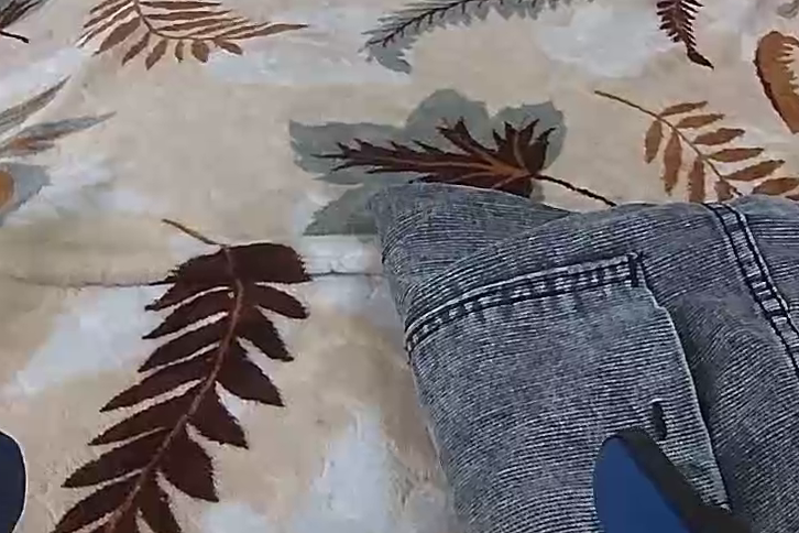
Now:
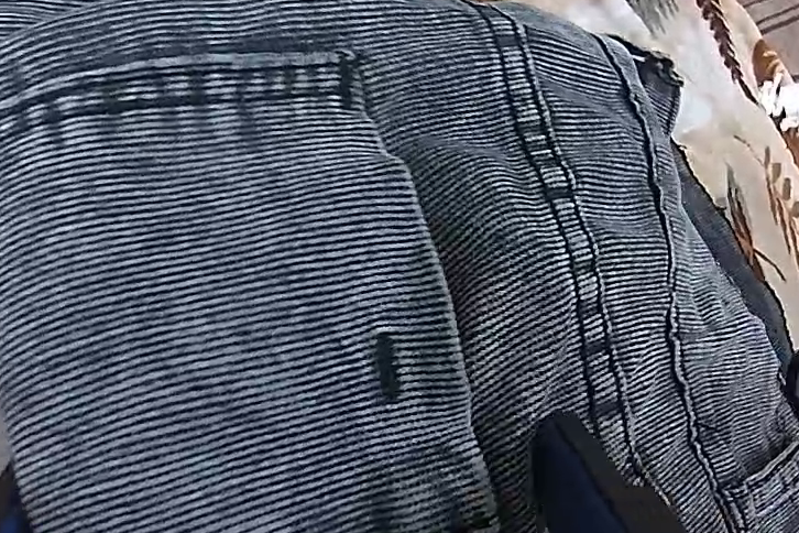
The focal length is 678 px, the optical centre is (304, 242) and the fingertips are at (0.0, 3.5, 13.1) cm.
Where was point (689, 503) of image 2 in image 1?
out of view
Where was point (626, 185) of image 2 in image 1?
out of view
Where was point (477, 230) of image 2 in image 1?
[720, 340]
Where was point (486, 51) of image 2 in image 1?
[721, 237]
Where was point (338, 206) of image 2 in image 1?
[629, 337]
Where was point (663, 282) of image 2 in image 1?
out of view
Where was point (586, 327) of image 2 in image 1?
[797, 388]
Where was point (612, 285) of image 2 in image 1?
out of view
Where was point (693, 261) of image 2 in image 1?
out of view
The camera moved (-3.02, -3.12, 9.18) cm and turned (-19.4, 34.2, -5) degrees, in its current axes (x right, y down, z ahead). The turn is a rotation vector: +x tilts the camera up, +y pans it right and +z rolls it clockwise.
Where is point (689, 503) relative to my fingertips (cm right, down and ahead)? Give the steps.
In image 1: out of view, so can't triangulate
Depth ≈ 12.3 cm
Right of the camera ≈ 8.4 cm
Down from the camera ≈ 5.7 cm
Offset = (right, down, depth) - fingertips = (8.4, 5.7, 12.3) - (0.0, 3.5, 13.1) = (8.4, 2.2, -0.8) cm
Would the fingertips close on that exact spot? no
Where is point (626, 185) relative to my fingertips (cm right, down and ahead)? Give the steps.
In image 1: out of view, so can't triangulate
Depth ≈ 15.1 cm
Right of the camera ≈ 7.8 cm
Down from the camera ≈ -1.4 cm
Offset = (right, down, depth) - fingertips = (7.8, -1.4, 15.1) - (0.0, 3.5, 13.1) = (7.8, -4.9, 2.0) cm
Would the fingertips close on that exact spot? no
